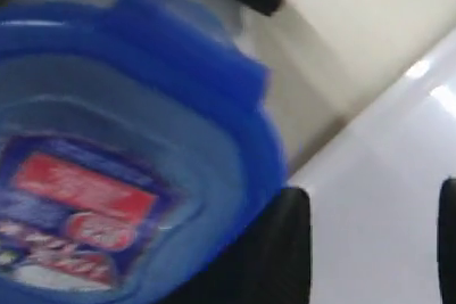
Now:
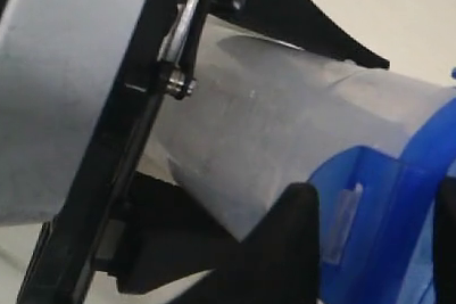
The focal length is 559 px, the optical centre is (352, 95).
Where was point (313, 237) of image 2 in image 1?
on the gripper
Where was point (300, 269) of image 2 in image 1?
on the gripper
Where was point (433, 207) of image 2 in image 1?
on the gripper
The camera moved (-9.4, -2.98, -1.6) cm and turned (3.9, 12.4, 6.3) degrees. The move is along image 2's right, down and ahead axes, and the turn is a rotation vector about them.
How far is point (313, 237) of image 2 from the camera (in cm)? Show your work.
Match in image 1: it moves with the camera, so can't triangulate
Depth ≈ 10.4 cm
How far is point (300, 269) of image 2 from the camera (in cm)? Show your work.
Match in image 1: it moves with the camera, so can't triangulate
Depth ≈ 9.3 cm
